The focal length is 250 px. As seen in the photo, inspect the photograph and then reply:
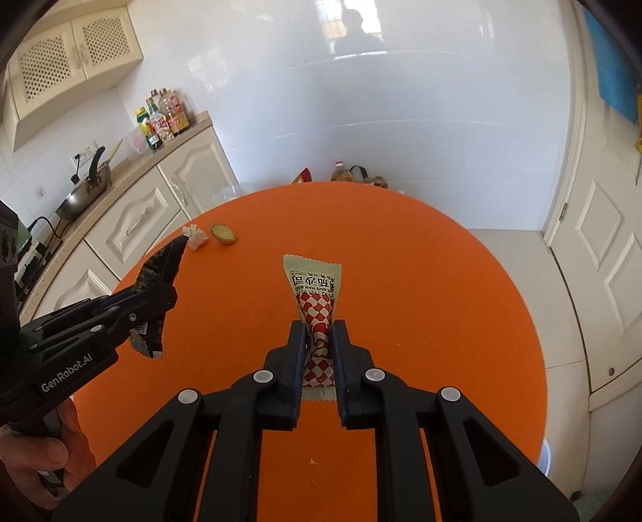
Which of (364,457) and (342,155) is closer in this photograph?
(364,457)

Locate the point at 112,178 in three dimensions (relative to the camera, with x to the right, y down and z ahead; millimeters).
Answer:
(-1001, -428, 867)

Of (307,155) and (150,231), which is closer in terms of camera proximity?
(150,231)

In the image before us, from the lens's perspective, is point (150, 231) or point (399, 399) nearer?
point (399, 399)

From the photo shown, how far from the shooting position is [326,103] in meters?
0.848

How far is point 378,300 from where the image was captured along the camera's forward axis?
7.77 inches

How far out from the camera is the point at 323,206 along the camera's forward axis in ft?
0.996

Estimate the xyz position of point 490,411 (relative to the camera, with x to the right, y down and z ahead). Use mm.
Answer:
(116, 97, 111)

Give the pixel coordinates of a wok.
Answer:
(82,188)

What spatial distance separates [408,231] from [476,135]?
3.054 ft

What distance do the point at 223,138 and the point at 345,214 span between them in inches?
41.74

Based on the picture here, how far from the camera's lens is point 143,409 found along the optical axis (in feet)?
0.545

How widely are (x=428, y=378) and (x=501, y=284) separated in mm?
109

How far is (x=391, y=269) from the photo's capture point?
0.698 feet

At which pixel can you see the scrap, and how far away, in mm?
[222, 234], 305 mm

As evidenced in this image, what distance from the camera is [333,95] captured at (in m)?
0.814

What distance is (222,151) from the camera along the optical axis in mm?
1088

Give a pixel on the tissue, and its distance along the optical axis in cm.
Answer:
(196, 237), 31.2 cm

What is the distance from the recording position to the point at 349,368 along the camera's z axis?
0.267 feet

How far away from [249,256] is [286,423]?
228mm

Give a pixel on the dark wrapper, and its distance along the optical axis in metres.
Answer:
(163, 265), 0.127 metres
